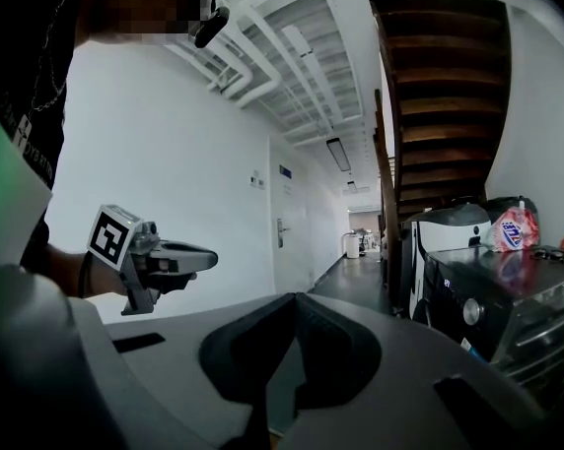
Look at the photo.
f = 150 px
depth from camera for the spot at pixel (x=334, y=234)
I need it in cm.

401.4 cm

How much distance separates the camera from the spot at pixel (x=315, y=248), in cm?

264.5 cm

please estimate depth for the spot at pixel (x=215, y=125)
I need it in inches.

40.6 in

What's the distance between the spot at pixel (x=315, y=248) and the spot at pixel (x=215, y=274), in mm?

1967 mm

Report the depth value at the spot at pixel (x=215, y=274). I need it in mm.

1001 mm

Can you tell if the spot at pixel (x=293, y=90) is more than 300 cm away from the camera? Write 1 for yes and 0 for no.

0

